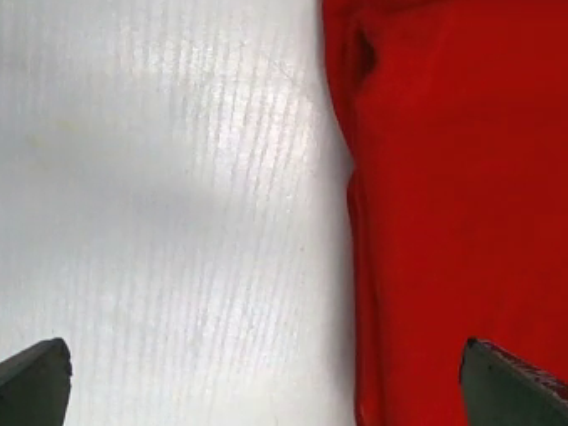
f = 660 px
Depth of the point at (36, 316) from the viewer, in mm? 215 millimetres.
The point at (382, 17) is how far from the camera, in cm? 21.6 centimetres.
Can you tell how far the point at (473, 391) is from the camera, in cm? 13.9 centimetres.
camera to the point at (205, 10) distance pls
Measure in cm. 21.2 centimetres.
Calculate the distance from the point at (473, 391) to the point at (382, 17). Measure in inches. 5.0 inches.
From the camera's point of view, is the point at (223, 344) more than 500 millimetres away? Nope.
